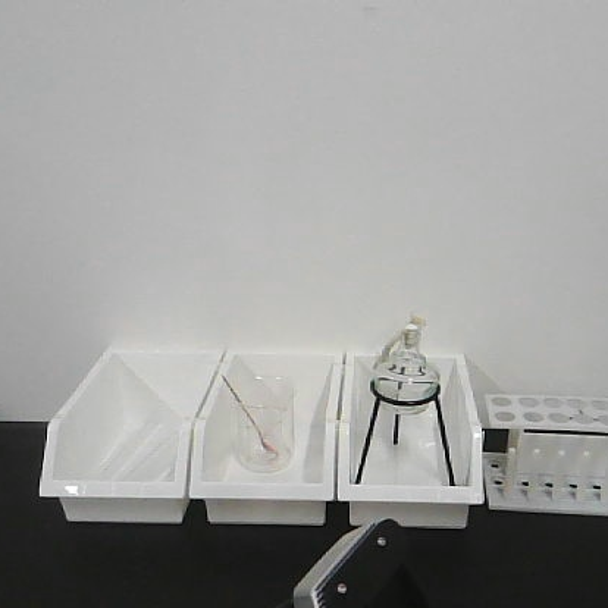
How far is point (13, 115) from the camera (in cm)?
83.9
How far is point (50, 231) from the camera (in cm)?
90.1
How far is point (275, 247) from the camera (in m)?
0.895
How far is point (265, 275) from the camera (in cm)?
91.0
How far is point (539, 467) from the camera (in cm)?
85.7
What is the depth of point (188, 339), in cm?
94.7
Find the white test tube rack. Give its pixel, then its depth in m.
(573, 454), 0.867 m
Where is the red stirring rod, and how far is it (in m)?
(270, 448), 0.922 m
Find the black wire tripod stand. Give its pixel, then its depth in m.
(435, 400), 0.959 m
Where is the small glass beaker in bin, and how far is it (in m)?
(268, 404), 0.964 m
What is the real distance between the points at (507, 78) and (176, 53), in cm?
37.2
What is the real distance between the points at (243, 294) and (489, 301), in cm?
31.3
